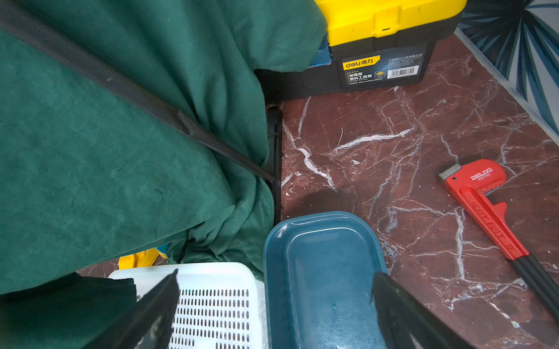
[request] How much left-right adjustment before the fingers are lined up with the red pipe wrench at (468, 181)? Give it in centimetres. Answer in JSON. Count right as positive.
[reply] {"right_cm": 25}
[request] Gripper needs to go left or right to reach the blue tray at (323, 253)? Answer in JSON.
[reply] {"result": "right"}
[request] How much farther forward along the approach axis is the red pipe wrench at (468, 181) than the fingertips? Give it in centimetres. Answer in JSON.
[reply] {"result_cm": 17}
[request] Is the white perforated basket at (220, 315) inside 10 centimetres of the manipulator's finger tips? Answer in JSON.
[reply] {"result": false}
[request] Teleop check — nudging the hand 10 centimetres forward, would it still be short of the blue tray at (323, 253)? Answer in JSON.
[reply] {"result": true}
